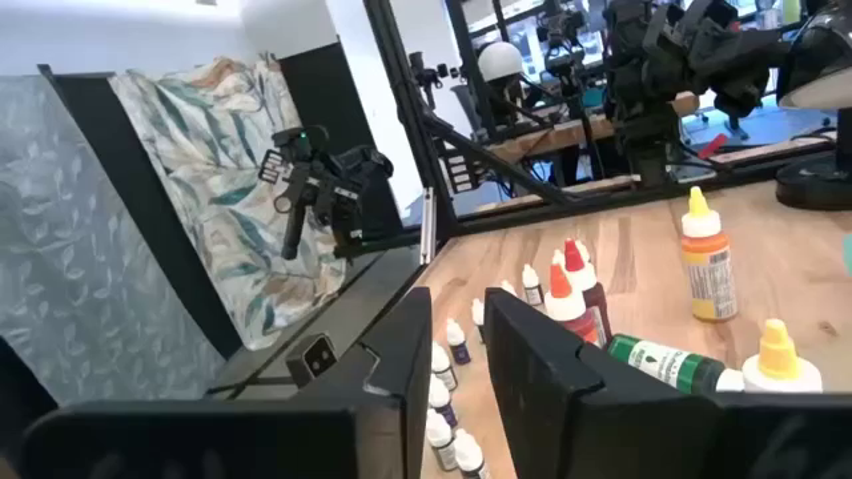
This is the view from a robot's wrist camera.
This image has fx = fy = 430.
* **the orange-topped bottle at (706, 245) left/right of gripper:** Right
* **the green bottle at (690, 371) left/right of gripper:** Right
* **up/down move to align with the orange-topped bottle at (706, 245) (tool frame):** Down 7.4cm
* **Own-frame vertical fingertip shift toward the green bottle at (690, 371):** Down
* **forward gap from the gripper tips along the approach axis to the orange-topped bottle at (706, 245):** 23.6cm
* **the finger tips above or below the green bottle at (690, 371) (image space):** Above
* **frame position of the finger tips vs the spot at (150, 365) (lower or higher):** Higher
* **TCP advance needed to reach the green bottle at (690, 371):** 14.5cm
